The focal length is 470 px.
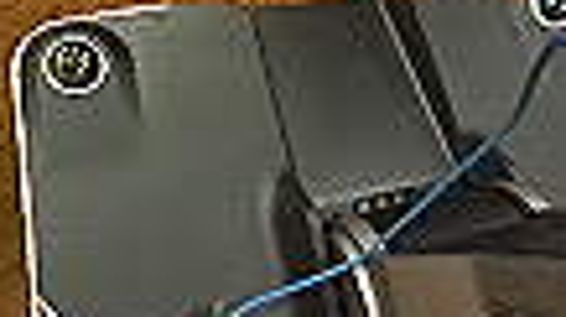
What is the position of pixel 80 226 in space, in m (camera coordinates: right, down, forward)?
(-0.170, 0.056, 0.402)

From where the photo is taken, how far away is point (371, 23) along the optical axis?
0.557m

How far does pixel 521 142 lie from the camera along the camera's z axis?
1.715 ft

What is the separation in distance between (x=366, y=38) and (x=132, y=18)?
0.866 ft

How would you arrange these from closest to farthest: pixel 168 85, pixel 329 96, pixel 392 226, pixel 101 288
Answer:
pixel 392 226 < pixel 101 288 < pixel 168 85 < pixel 329 96

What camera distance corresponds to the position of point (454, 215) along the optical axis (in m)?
0.354

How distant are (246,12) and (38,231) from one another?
27.7 centimetres

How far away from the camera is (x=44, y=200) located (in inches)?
15.79

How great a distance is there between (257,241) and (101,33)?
241mm

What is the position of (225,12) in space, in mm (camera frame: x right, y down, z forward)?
(-58, -148, 468)

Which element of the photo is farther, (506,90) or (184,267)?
(506,90)

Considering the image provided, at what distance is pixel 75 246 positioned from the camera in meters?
0.398

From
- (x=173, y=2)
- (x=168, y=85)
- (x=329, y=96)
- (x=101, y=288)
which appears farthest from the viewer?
(x=173, y=2)

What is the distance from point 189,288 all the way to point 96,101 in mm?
185

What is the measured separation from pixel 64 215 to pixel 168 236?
0.088 meters

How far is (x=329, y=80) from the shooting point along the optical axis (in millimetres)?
519

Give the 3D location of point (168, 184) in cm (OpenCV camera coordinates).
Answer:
(-10.1, 2.2, 41.9)

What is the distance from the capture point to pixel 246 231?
0.415 meters

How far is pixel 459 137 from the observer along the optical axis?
50.7 centimetres

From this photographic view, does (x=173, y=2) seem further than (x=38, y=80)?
Yes

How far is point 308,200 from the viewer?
450 millimetres

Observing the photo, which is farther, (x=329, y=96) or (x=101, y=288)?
(x=329, y=96)

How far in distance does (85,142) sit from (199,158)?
0.100 m
